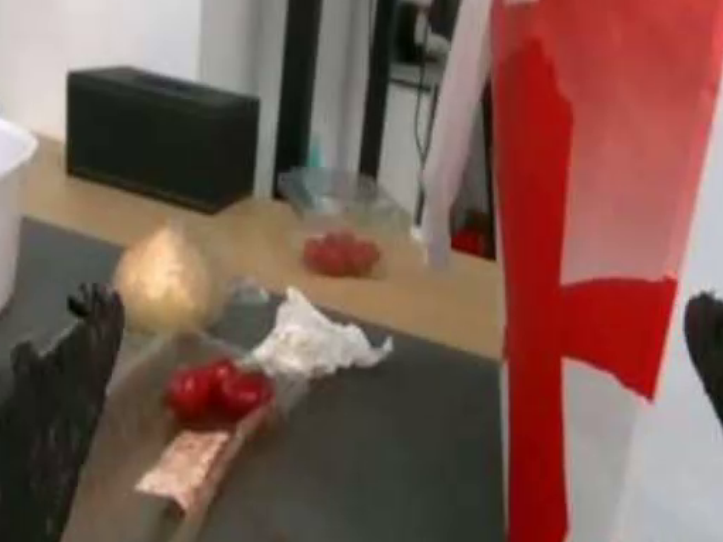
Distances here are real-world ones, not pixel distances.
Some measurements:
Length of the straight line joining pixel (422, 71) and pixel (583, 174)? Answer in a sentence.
Between pixel (422, 71) and pixel (583, 174), the distance is 1856 millimeters.

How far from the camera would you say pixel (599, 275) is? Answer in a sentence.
From the viewpoint of this photo, pixel (599, 275) is 251 millimeters away.

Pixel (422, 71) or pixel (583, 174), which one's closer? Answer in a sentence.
From the camera's viewpoint, the closer of pixel (583, 174) and pixel (422, 71) is pixel (583, 174).

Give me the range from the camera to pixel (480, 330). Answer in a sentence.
The range from the camera to pixel (480, 330) is 651 millimeters.

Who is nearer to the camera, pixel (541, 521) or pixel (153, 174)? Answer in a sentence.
When pixel (541, 521) and pixel (153, 174) are compared by distance to the camera, the closer is pixel (541, 521).

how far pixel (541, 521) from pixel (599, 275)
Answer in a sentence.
The straight-line distance between pixel (541, 521) and pixel (599, 275) is 82 millimeters.

